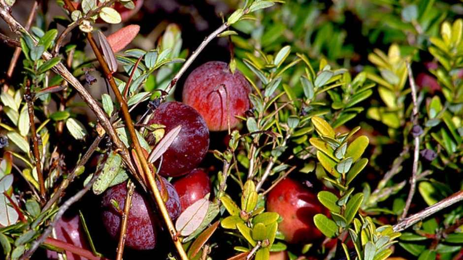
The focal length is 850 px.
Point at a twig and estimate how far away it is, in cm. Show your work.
Location: (416, 143)
Edges: (406, 216), (410, 64)
Size in pixels = √((410 - 406)² + (216 - 64)²) = 152 px
True size ≈ 3.7 cm
Depth = focal length · true size / size in pixels = 850 · 3.7 / 152 = 20.7 cm
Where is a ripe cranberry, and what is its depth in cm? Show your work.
Location: (137, 216)
Edges: (102, 216), (180, 214)
Size in pixels = √((180 - 102)² + (216 - 214)²) = 78 px
True size ≈ 1.6 cm
Depth = focal length · true size / size in pixels = 850 · 1.6 / 78 = 17.4 cm
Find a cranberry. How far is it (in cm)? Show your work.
Location: (184, 139)
Edges: (180, 102), (183, 174)
Size in pixels = √((183 - 180)² + (174 - 102)²) = 72 px
True size ≈ 1.5 cm
Depth = focal length · true size / size in pixels = 850 · 1.5 / 72 = 17.7 cm
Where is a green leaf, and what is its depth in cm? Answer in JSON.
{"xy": [107, 173], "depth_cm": 16.9}
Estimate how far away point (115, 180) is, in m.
0.173
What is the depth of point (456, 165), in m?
0.210
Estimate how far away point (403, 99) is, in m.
0.233
